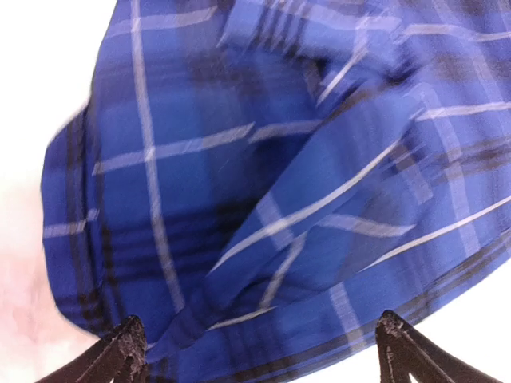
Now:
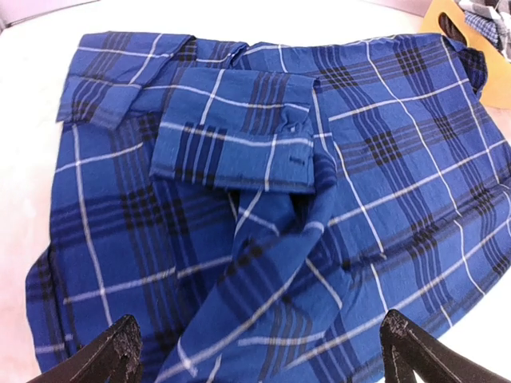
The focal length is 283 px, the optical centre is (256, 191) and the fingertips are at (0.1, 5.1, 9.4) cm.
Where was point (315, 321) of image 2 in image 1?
[405, 211]
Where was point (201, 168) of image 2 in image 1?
[281, 39]
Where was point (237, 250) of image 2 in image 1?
[325, 115]
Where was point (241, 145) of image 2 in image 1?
[325, 26]
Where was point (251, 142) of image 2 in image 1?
[335, 26]
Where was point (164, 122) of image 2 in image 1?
out of view
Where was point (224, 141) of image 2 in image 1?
[308, 20]
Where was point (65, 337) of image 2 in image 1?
[88, 212]
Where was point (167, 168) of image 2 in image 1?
[242, 36]
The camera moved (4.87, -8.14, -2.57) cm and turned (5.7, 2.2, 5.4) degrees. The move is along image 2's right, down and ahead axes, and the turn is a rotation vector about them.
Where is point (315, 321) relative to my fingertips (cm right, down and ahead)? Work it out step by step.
Match in image 1: (405, 211)
Lens distortion: too large to triangulate
Depth by eye ≈ 20.5 cm
Right of the camera ≈ 4.7 cm
Down from the camera ≈ 10.3 cm
From the fingertips = (right, down, depth) − fingertips = (4.7, 10.3, 20.5) − (0.1, 5.1, 9.4) = (4.6, 5.2, 11.1) cm
Between the fingers? no
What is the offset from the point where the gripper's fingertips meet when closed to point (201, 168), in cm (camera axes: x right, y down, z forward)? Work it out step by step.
Match in image 1: (281, 39)
Lens distortion: too large to triangulate
Depth by eye ≈ 23.5 cm
Right of the camera = (x − centre x) × depth ÷ focal length = (201 − 256) × 23.5 ÷ 283 = -4.6 cm
Down from the camera = (y − centre y) × depth ÷ focal length = (168 − 191) × 23.5 ÷ 283 = -1.9 cm
From the fingertips = (right, down, depth) − fingertips = (-4.6, -1.9, 23.5) − (0.1, 5.1, 9.4) = (-4.7, -7.0, 14.1) cm
Between the fingers? no
